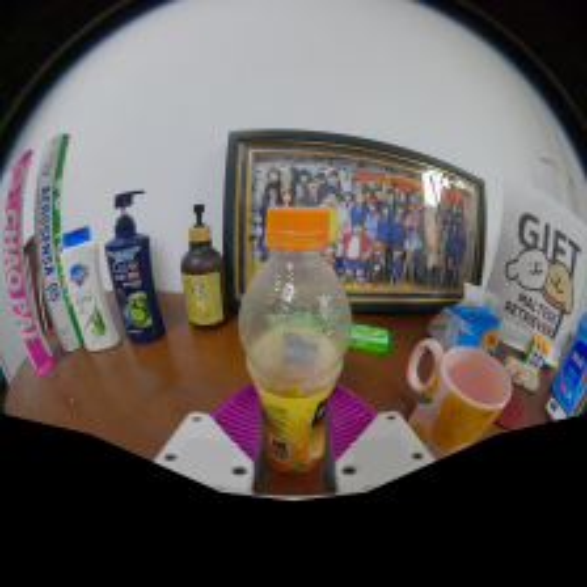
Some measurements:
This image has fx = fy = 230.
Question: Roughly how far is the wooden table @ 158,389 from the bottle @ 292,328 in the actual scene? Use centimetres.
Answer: 26.4 centimetres

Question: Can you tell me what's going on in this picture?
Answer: A gripper is positioned at a clear plastic bottle with an orange cap, with toiletry bottles, a framed group photo, a mug and a gift bag around it.

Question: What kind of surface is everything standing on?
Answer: Everything is on a brown wooden table.

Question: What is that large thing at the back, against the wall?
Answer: It's a framed group photo of many people.

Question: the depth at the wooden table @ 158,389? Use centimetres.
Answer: 24.3 centimetres

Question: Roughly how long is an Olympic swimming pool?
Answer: 50 metres

